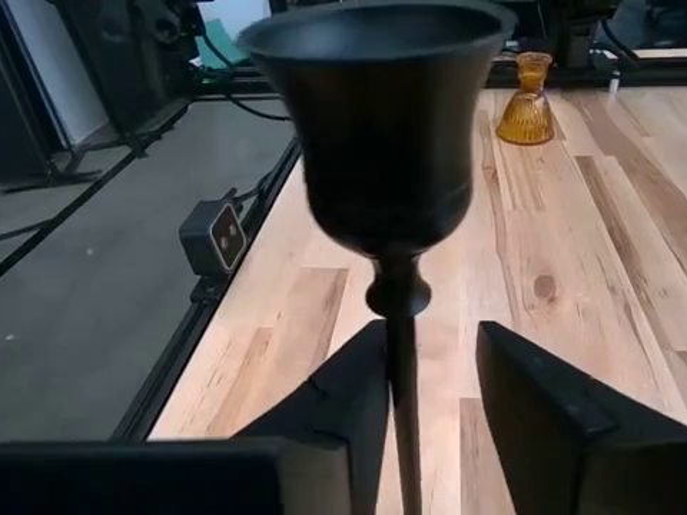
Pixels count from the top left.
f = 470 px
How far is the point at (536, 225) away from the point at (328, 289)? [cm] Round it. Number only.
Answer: 20
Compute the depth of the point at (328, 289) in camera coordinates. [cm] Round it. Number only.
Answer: 38
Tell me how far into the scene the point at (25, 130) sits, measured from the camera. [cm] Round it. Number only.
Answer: 269
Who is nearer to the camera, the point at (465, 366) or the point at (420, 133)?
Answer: point at (420, 133)
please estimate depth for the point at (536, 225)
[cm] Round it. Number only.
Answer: 41
